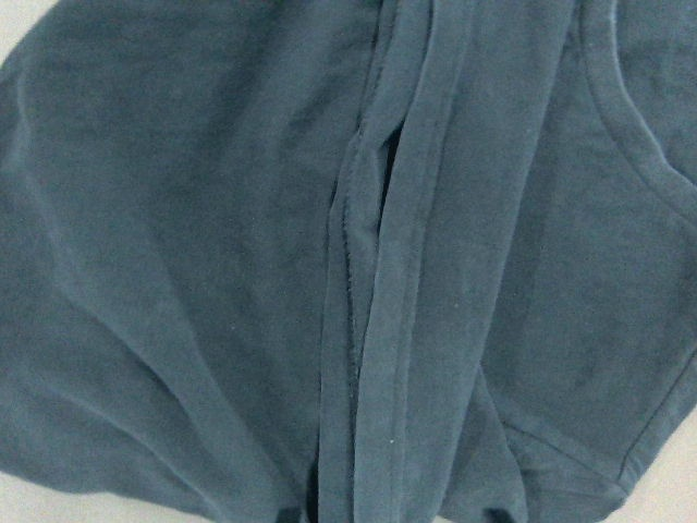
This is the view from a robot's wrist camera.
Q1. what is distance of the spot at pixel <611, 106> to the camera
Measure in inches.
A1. 9.4in

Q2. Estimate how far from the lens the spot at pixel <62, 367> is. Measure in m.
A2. 0.216m

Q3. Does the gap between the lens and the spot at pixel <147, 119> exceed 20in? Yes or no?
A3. no

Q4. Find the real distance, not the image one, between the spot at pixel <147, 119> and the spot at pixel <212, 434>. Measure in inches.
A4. 5.7in

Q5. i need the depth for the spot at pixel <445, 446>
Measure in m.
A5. 0.222m

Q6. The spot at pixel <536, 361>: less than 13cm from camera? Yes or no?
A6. no

